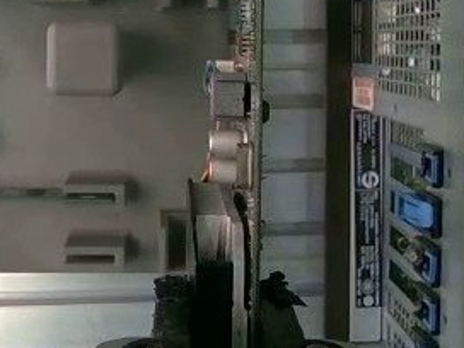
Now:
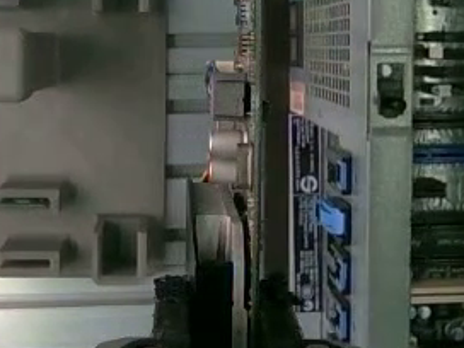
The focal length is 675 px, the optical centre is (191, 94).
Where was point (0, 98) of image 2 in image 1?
[95, 92]
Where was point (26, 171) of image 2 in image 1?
[88, 167]
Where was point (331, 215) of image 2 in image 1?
[418, 208]
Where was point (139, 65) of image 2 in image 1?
[200, 61]
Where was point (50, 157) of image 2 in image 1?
[112, 153]
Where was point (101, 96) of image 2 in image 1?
[163, 92]
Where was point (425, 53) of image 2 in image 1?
out of view
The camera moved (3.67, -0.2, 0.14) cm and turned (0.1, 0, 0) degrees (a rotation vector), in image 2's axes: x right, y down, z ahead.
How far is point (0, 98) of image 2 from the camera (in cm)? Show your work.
In image 1: (95, 92)
Lens distortion: small
Without the rotation = (95, 92) rotated by (-0.1, 0, 0) degrees = (95, 93)
Parallax in x = 95 − 0 = 95 px
Pixels from centre = 95 − 191 = -96 px
Depth = (focal length × move right − pixels from centre × move ahead) / parallax = (675 × 3.67 − (-96) × 0.14) / 95 = (2477.25 − (-13.44)) / 95 = 2490.69 / 95 = 26.2 cm
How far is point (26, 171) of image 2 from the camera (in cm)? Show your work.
In image 1: (88, 167)
Lens distortion: small
Without the rotation = (88, 167) rotated by (-0.1, 0, 0) degrees = (88, 168)
Parallax in x = 88 − 26 = 62 px
Pixels from centre = 88 − 191 = -103 px
Depth = (focal length × move right − pixels from centre × move ahead) / parallax = (675 × 3.67 − (-103) × 0.14) / 62 = (2477.25 − (-14.42)) / 62 = 2491.67 / 62 = 40.2 cm
